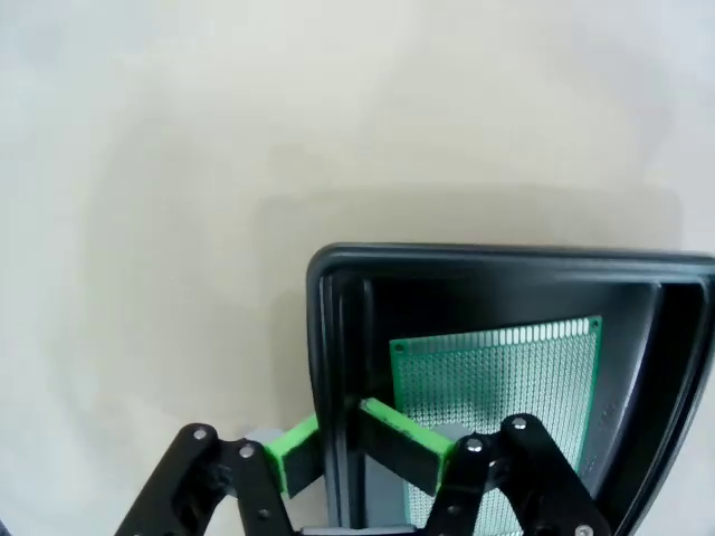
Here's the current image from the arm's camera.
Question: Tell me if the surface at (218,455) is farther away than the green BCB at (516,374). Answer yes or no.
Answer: no

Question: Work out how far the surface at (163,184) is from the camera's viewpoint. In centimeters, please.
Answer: approx. 11.7 centimeters

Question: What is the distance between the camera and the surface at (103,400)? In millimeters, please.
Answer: approx. 134 millimeters

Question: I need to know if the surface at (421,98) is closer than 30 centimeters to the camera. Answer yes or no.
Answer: yes

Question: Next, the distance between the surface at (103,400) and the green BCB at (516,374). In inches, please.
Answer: approx. 6.1 inches

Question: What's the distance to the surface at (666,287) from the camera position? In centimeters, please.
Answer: approx. 12.0 centimeters

